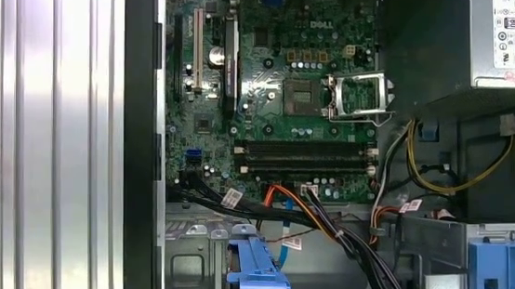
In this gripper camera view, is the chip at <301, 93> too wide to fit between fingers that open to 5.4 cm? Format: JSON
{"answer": false}
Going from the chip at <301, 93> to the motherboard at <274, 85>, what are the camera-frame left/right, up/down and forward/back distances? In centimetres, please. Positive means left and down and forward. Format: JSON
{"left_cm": 3.1, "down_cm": -0.8, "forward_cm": -0.2}
